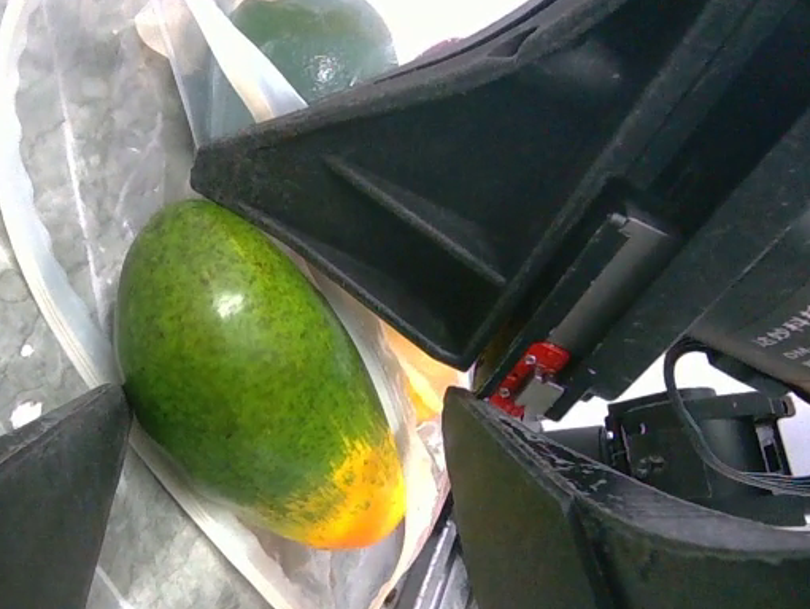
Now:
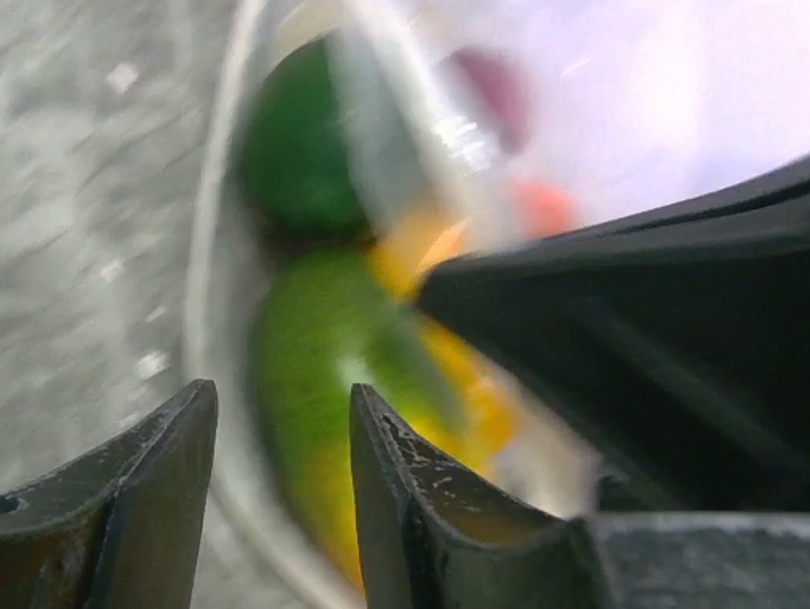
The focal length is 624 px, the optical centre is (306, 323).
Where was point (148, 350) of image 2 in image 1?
[21, 400]
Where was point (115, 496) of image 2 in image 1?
on the gripper
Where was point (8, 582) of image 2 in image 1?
on the gripper
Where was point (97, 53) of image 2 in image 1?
out of view
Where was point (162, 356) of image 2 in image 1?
[41, 404]
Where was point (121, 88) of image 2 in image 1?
out of view
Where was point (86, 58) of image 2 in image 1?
out of view
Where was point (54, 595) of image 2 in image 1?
on the gripper
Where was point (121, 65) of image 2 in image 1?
out of view
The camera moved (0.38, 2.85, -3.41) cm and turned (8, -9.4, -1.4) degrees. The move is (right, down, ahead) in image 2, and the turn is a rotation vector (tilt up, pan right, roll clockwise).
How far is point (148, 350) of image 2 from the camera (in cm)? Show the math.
Match in image 1: (21, 400)
Lens distortion: small
With the camera's turn undone = (21, 400) rotated by (-8, 9.4, 1.4) degrees = (129, 478)
Parallax in y = 478 − 350 = 128 px
Pixels from centre = 478 − 323 = 155 px
Depth = (focal length × move down − pixels from centre × move ahead) ÷ parallax = (624 × 2.85 − 155 × (-3.41)) ÷ 128 = (1778.4 − (-528.55)) ÷ 128 = 2306.95 ÷ 128 = 18.0 cm
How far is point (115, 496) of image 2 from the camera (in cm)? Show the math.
Match in image 1: it moves with the camera, so can't triangulate
Depth by eye ≈ 8.1 cm
